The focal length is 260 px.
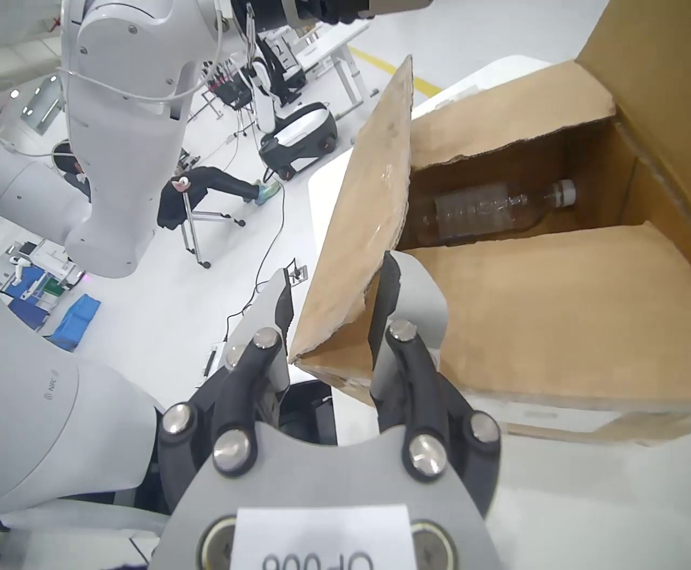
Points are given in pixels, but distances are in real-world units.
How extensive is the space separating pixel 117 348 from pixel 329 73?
13.599 ft

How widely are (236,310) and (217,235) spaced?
3.747 feet

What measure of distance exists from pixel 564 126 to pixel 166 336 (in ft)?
7.961

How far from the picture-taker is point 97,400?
0.377m

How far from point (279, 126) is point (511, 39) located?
192.3cm

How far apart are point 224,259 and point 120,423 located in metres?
1.885

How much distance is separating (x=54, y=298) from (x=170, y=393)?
13.901ft

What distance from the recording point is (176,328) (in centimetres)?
196.3

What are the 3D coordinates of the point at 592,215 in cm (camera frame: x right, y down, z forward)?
(25.7, -6.2, 24.0)

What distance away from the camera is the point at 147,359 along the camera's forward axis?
195.0 cm

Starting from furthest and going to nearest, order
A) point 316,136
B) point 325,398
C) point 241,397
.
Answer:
point 316,136 → point 325,398 → point 241,397

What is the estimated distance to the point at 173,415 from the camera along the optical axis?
0.066 m

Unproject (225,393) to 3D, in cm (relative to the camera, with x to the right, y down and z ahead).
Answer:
(-3.0, 3.1, 6.9)

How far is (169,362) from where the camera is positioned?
1.774 meters

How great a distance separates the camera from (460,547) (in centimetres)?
4.2

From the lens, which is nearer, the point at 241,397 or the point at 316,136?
the point at 241,397

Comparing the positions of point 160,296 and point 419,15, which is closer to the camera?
point 160,296

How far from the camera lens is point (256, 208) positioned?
7.760ft

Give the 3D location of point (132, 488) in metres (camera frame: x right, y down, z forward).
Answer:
(-0.354, 0.368, 0.418)

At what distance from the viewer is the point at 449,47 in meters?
2.211

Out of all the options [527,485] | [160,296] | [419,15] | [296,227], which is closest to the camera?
[527,485]

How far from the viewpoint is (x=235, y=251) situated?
2.127 metres

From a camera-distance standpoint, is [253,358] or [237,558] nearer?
[237,558]
